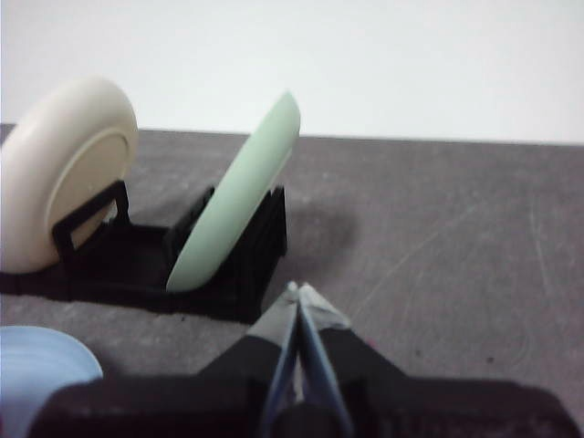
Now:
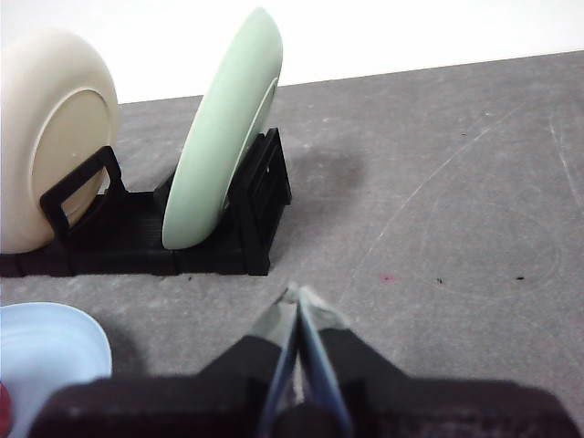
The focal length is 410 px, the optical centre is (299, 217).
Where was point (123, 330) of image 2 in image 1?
[115, 364]
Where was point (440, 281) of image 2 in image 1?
[417, 353]
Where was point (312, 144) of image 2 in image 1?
[311, 198]
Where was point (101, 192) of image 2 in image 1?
[106, 220]
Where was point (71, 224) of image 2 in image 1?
[75, 250]
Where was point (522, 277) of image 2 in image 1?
[492, 358]
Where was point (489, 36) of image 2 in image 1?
[483, 119]
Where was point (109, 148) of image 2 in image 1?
[123, 183]
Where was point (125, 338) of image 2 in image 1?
[116, 371]
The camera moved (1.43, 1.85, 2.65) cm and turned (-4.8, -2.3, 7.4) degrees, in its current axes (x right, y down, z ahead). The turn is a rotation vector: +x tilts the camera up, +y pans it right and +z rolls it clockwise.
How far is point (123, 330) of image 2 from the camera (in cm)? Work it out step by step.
In image 1: (115, 364)
Lens distortion: small
With the camera's turn undone = (115, 364) rotated by (4.8, 2.3, -7.4) degrees = (156, 345)
Disparity in x = 156 - 123 = 33 px
Pixels from centre = 156 - 299 = -143 px
Depth = (focal length * move right - pixels from centre * move ahead) / disparity = (410 * 1.43 - (-143) * 2.65) / 33 = (586.3 - (-378.95)) / 33 = 965.25 / 33 = 29.2 cm
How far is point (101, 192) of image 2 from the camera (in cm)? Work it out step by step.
In image 1: (106, 220)
Lens distortion: small
With the camera's turn undone = (106, 220) rotated by (4.8, 2.3, -7.4) degrees = (125, 209)
Disparity in x = 125 - 101 = 24 px
Pixels from centre = 125 - 299 = -174 px
Depth = (focal length * move right - pixels from centre * move ahead) / disparity = (410 * 1.43 - (-174) * 2.65) / 24 = (586.3 - (-461.1)) / 24 = 1047.4 / 24 = 43.6 cm
